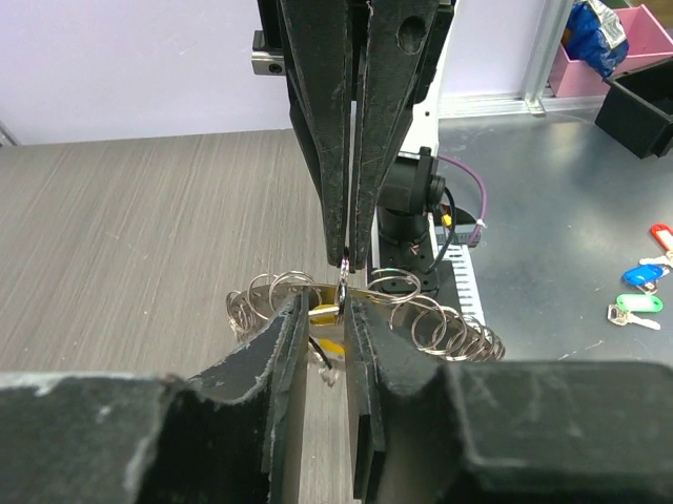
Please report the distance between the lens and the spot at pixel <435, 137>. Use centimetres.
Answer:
44.0 centimetres
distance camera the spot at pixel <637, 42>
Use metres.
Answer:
0.713 metres
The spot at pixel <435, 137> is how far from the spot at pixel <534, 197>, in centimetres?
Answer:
23.7 centimetres
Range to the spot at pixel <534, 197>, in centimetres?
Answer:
59.0 centimetres
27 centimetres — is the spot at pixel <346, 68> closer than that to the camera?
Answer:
yes
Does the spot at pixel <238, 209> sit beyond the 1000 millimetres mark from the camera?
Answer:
no
